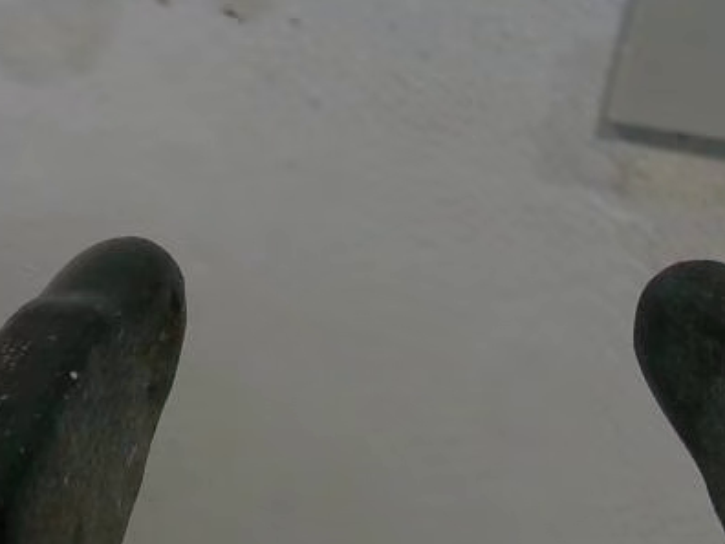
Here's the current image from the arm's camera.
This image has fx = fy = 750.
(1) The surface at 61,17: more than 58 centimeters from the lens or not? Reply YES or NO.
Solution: NO
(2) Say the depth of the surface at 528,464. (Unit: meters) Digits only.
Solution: 0.336
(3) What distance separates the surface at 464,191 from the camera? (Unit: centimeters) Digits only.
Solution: 28.8
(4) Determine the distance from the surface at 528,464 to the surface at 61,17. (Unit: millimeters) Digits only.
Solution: 284
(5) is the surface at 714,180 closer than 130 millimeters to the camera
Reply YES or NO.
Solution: NO
